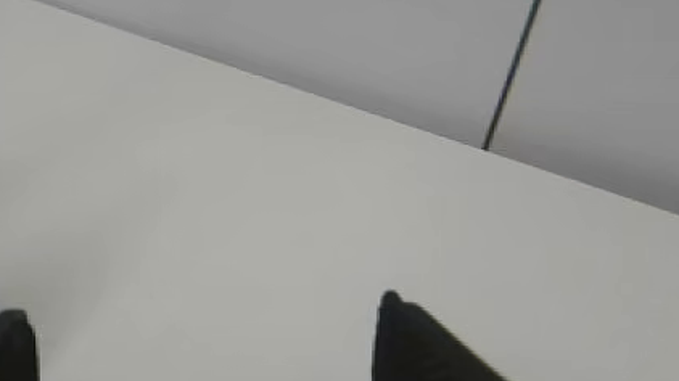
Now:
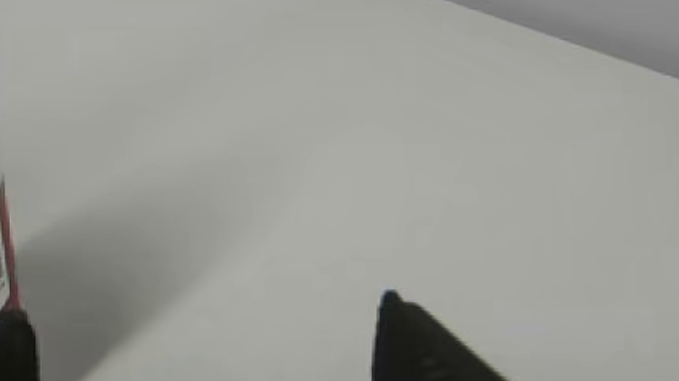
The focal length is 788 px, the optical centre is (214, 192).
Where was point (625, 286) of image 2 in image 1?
hidden
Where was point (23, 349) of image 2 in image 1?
on the gripper
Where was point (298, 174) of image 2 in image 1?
[130, 249]
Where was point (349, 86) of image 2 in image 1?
[174, 160]
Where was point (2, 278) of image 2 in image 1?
out of view
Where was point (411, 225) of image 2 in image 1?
[229, 288]
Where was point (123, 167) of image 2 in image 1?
out of view
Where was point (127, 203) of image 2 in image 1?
out of view
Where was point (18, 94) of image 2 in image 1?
out of view
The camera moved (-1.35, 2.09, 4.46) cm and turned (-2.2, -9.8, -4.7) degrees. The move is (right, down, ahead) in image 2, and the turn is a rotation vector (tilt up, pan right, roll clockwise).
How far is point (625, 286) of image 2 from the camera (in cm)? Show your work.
In image 1: hidden, so can't triangulate
Depth by eye ≈ 31.2 cm
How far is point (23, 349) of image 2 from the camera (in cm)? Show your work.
In image 1: it moves with the camera, so can't triangulate
Depth by eye ≈ 10.8 cm
